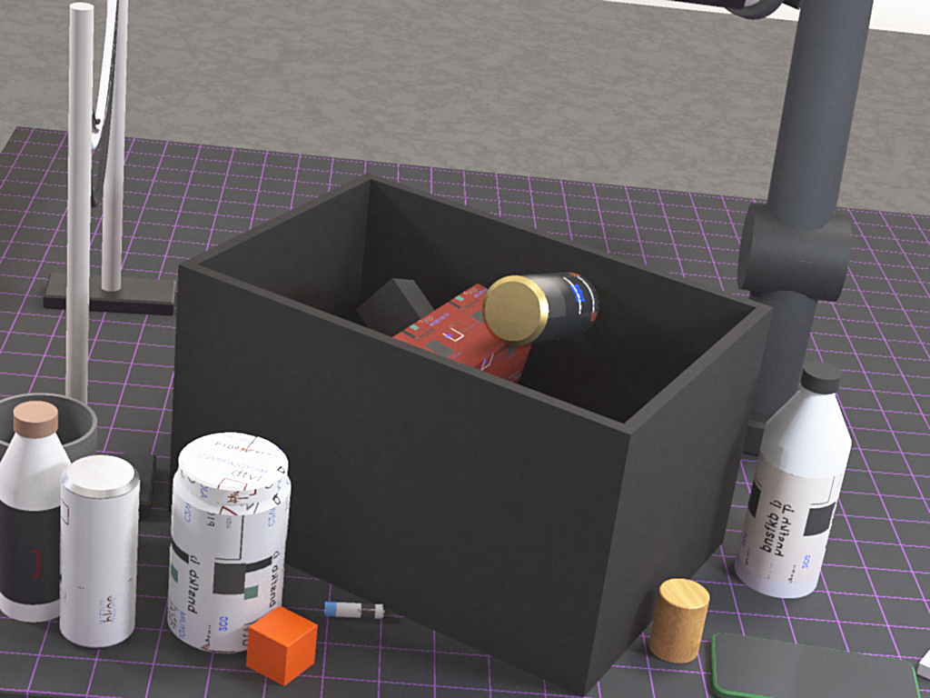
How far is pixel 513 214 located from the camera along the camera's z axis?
6.767ft

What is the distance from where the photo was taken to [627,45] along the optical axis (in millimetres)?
5365

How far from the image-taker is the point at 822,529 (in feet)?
4.58

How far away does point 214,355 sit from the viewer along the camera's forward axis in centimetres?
134.3

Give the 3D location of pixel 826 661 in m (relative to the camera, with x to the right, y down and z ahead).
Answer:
(0.273, 0.235, 1.334)

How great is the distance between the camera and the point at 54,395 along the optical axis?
4.431 ft

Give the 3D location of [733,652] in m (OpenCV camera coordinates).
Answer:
(0.202, 0.228, 1.331)

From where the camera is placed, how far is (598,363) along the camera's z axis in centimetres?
147.1

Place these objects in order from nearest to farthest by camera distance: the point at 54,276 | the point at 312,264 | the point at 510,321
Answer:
the point at 510,321 → the point at 312,264 → the point at 54,276

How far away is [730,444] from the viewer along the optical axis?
1.40 metres

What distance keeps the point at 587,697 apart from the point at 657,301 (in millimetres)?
331

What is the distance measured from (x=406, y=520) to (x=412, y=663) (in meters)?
0.10

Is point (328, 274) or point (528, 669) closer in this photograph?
point (528, 669)

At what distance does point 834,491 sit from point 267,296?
1.531 ft

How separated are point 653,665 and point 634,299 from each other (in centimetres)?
29.8

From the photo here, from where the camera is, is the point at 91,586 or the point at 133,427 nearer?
the point at 91,586

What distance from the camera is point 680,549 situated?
1373 mm
